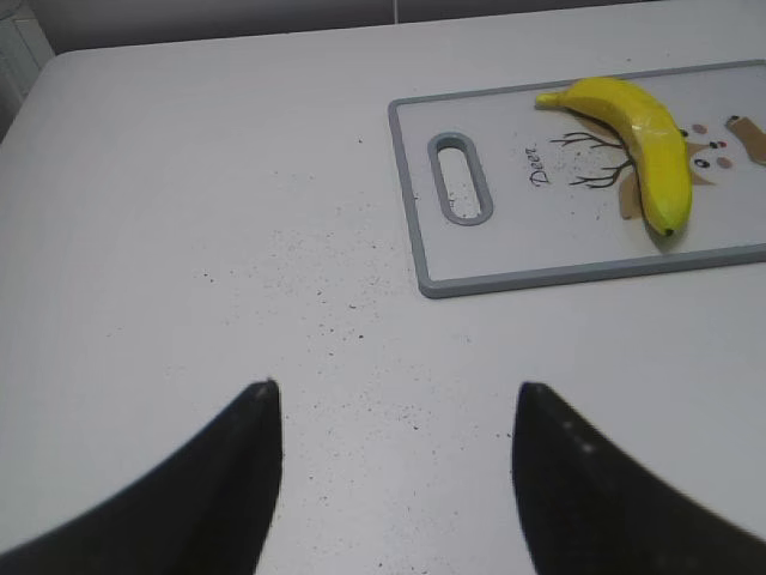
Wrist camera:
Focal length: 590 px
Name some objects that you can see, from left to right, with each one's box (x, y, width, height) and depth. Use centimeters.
gray cutting board: [389, 61, 377, 236], 44.0 cm
yellow banana: [536, 78, 156, 158], 44.9 cm

